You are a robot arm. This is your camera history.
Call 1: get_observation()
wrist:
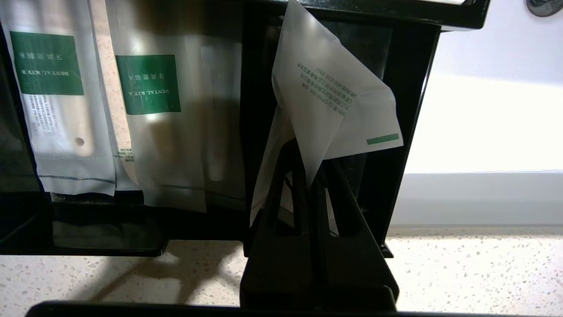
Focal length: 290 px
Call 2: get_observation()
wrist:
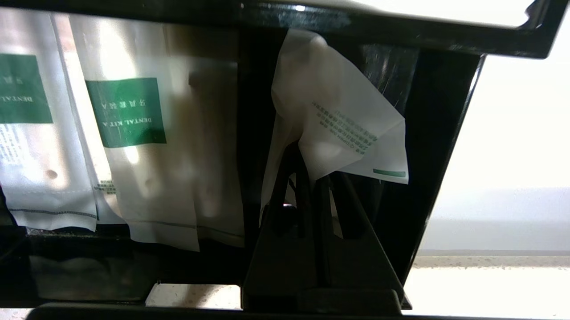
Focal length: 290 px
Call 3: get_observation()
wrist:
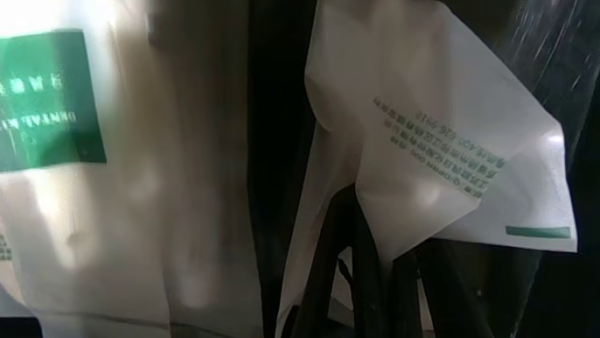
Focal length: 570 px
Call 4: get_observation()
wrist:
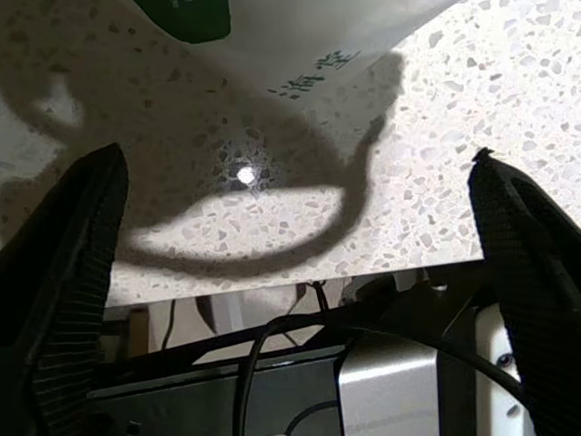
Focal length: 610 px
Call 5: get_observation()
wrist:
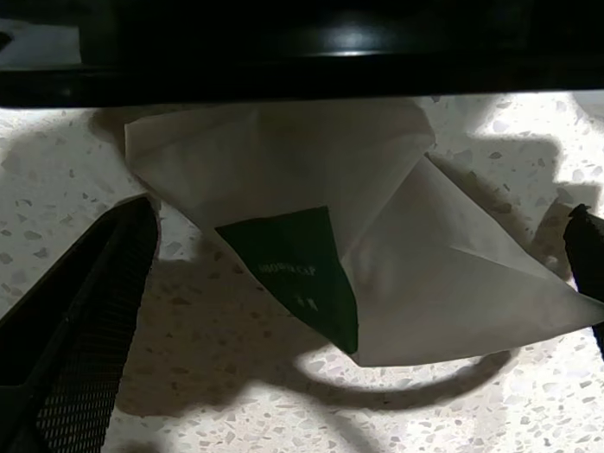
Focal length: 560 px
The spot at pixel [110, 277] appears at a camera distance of 4.0 inches.
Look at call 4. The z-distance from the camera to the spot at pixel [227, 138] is 6.9 inches.
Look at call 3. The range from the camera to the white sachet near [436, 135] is 4.0 inches.
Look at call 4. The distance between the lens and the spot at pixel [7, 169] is 6.6 inches.
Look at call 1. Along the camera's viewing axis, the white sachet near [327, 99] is 4.0 inches out.
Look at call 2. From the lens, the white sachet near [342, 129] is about 4.0 inches away.
